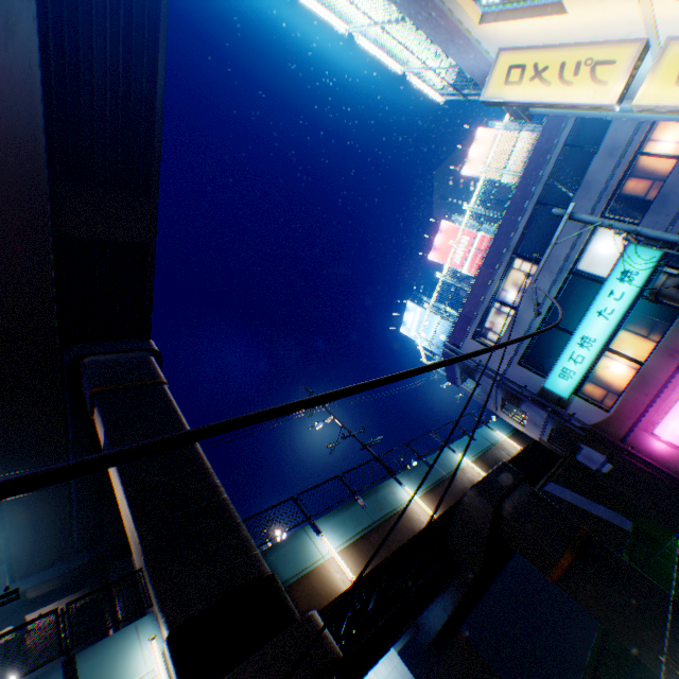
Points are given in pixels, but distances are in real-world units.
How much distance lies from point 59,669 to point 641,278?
2354 centimetres

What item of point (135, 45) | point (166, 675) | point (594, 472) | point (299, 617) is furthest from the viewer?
point (594, 472)

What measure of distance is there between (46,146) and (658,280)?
1949 cm

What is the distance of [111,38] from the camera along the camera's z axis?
13.6 meters

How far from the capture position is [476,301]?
20609 mm

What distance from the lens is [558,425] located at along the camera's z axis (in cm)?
1792

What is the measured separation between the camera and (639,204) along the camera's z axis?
15.4 m

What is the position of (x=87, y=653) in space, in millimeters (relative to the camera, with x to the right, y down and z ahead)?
(-6187, 7698, 8336)

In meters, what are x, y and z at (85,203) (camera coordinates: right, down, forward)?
(-11.29, -6.05, 15.08)

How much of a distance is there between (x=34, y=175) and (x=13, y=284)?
4.47 meters

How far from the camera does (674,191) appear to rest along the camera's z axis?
1410 centimetres

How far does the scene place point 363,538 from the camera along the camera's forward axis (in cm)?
1320

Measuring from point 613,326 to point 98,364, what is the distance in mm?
24916

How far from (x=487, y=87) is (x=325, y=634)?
14.1 metres

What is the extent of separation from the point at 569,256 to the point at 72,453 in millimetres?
27900

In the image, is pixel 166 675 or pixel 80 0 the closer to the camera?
pixel 166 675

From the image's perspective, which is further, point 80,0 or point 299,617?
point 80,0

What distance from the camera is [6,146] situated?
11969 millimetres

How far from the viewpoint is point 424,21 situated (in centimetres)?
678

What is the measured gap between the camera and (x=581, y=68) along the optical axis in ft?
19.5

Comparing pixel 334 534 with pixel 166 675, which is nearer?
pixel 166 675

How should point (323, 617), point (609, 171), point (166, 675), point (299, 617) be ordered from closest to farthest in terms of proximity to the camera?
1. point (166, 675)
2. point (299, 617)
3. point (323, 617)
4. point (609, 171)

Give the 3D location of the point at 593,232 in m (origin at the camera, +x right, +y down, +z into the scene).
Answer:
(12.48, -5.24, 16.67)
